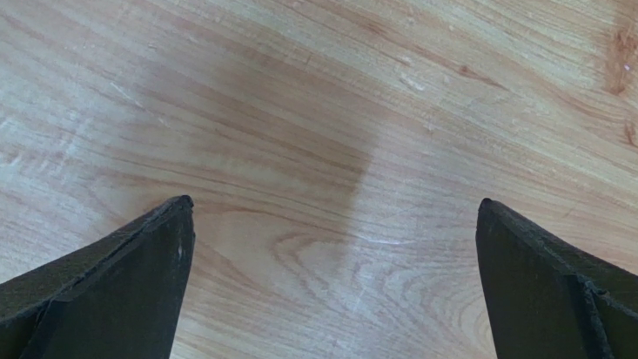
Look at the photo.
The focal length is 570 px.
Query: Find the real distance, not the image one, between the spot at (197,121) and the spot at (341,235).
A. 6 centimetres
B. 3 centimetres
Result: A. 6 centimetres
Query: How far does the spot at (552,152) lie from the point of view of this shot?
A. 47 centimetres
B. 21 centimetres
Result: B. 21 centimetres
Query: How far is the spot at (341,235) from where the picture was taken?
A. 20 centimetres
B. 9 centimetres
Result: A. 20 centimetres
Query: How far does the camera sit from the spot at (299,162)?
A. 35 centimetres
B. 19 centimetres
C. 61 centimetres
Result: B. 19 centimetres
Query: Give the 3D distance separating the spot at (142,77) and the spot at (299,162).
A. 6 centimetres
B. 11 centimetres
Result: A. 6 centimetres
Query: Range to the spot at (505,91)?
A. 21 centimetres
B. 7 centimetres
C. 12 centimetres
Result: A. 21 centimetres
